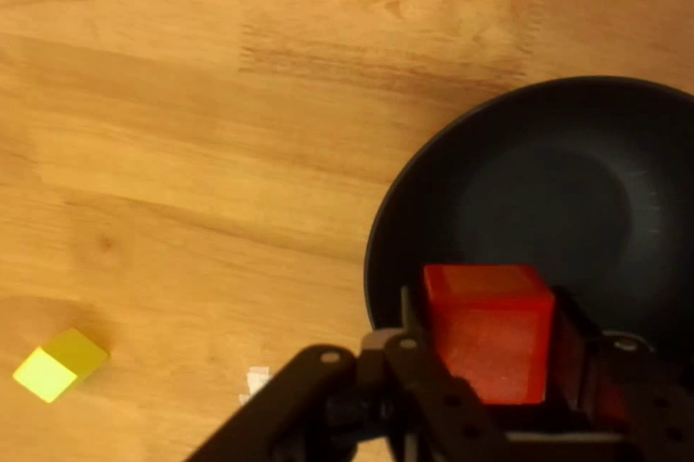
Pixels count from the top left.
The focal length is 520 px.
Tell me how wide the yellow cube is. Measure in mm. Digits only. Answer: 30
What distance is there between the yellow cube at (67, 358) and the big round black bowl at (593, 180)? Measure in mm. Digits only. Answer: 322
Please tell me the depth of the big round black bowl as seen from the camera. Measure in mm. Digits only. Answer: 259
